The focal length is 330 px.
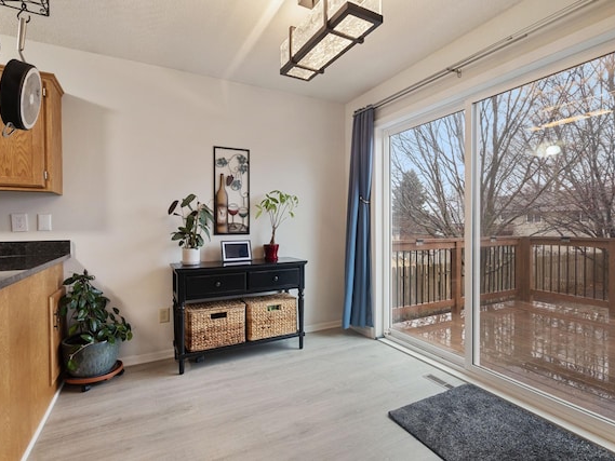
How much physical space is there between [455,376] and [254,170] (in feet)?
8.11

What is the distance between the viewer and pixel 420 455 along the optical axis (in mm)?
1618

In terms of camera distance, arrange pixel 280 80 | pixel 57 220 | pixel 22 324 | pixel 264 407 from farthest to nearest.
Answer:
pixel 280 80 > pixel 57 220 > pixel 264 407 > pixel 22 324

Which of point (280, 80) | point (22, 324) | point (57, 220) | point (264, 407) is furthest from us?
point (280, 80)

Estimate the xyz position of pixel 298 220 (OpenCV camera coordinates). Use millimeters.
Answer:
(-88, -103, 3465)

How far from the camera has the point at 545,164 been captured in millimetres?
2038

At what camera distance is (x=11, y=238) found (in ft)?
7.83

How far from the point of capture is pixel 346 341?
3208 mm

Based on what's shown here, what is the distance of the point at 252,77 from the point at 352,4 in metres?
1.78

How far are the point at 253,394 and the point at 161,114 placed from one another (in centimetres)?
238

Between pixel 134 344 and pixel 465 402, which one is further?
pixel 134 344

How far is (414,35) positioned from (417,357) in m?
2.54

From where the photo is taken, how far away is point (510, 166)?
223 centimetres

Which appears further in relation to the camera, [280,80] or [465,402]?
[280,80]

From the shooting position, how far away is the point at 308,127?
3506mm

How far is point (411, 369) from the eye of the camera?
2.56 metres

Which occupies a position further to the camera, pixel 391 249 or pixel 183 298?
pixel 391 249

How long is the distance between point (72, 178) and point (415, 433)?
116 inches

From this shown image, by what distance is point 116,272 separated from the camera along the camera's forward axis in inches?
106

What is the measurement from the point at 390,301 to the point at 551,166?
189 cm

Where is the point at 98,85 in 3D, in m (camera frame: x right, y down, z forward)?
(-1.66, -1.16, 2.65)

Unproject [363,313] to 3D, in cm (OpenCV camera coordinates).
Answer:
(57, 83, 327)

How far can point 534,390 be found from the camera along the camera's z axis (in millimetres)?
2035
